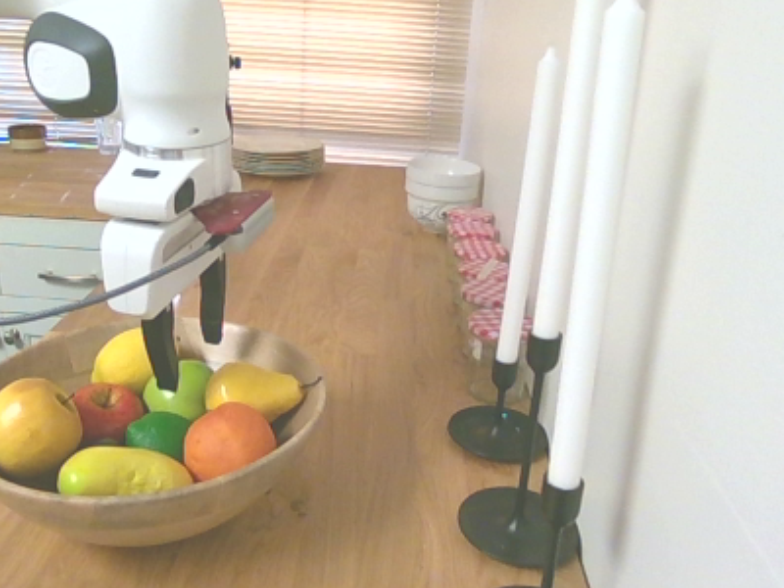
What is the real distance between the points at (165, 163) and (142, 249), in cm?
7.3
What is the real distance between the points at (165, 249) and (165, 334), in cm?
7.8
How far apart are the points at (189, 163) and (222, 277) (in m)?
0.168
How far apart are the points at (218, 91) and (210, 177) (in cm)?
6.8
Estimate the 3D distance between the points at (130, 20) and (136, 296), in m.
0.207
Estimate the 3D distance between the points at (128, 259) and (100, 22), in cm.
18.3
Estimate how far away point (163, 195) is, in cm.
57.3
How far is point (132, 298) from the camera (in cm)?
58.9
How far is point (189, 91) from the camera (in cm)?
58.5
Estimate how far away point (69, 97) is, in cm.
60.4
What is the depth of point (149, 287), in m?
0.587
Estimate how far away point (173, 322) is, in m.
0.655
